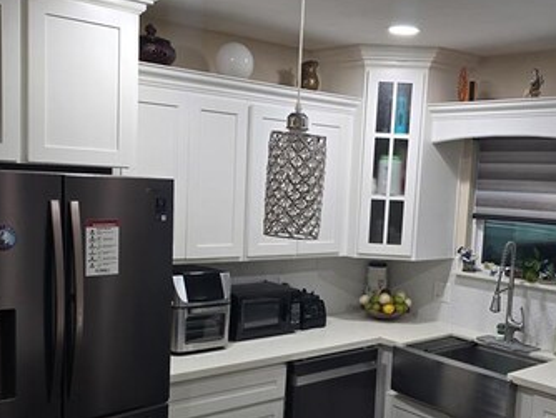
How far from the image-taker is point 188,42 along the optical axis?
3604 mm

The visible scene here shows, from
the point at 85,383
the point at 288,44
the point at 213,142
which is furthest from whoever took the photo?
the point at 288,44

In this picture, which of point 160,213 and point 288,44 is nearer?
point 160,213

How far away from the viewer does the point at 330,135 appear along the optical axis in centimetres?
381

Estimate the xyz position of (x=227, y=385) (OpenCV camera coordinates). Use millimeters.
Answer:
(-220, 770, 3059)

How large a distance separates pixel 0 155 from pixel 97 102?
1.37ft

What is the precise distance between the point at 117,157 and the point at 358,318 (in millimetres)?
1876

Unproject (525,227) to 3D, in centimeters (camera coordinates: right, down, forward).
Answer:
(134, 10, 376)

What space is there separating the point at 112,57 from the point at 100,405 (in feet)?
4.26

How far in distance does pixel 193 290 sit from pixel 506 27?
182cm

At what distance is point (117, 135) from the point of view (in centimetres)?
284

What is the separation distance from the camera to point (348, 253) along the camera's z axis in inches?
155

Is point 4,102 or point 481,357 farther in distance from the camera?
point 481,357

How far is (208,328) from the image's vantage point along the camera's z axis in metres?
3.24

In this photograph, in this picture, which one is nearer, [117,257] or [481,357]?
[117,257]

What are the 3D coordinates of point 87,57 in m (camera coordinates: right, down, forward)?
(-0.70, -0.55, 2.74)

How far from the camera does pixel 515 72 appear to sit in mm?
3778

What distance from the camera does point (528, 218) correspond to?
3.72 metres

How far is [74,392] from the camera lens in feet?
8.01

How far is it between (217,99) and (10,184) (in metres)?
1.27

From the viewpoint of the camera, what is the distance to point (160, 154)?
10.4 ft

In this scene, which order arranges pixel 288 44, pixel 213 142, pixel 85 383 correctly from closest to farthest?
pixel 85 383, pixel 213 142, pixel 288 44

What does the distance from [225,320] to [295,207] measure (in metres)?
1.64
